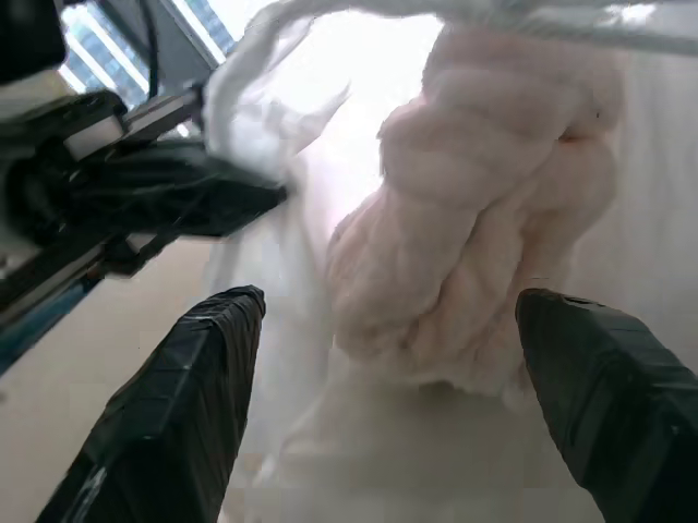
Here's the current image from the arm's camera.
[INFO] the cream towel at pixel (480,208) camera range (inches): 3.4
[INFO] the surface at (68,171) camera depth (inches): 4.7
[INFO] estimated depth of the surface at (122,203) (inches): 4.8
